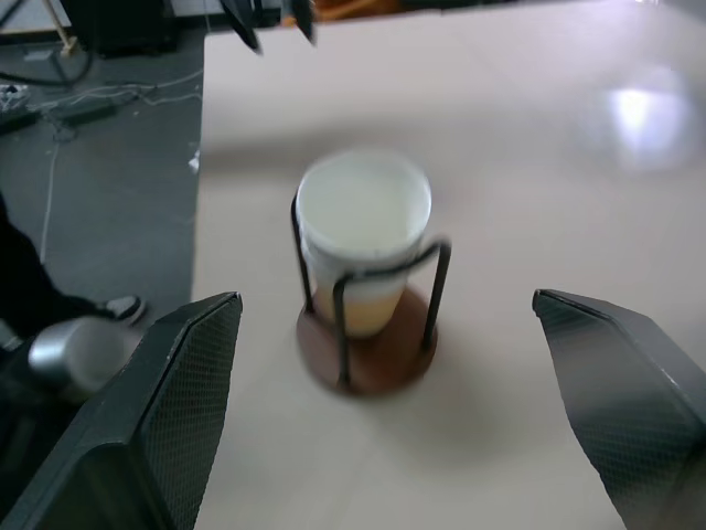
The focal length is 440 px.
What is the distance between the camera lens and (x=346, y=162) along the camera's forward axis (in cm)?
22.2

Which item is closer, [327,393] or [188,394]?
[188,394]

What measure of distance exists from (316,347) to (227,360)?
215 millimetres

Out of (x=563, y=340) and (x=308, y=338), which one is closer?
(x=563, y=340)

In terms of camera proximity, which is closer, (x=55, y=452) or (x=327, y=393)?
(x=55, y=452)

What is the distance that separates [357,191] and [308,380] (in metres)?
0.143

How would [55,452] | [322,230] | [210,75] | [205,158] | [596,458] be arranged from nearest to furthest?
[55,452]
[596,458]
[322,230]
[205,158]
[210,75]

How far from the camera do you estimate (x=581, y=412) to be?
0.082m

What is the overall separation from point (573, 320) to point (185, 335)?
74 millimetres

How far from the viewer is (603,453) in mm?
75

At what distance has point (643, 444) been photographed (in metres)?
0.067

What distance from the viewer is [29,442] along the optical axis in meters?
0.376

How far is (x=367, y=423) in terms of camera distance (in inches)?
10.79

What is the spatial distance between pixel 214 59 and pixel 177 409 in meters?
0.674

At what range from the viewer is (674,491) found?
6.2cm

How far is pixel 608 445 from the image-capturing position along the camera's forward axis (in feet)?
0.243

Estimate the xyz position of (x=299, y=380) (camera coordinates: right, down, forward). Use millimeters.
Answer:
(-33, 78, 295)

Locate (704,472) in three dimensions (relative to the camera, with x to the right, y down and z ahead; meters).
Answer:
(0.048, 0.028, 0.058)

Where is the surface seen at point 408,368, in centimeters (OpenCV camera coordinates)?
(4.0, 6.9, 29.1)

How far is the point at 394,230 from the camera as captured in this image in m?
0.207

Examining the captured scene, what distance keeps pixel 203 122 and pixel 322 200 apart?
377 mm

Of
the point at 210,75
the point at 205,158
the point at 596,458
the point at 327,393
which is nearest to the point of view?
the point at 596,458

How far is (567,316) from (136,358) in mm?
82
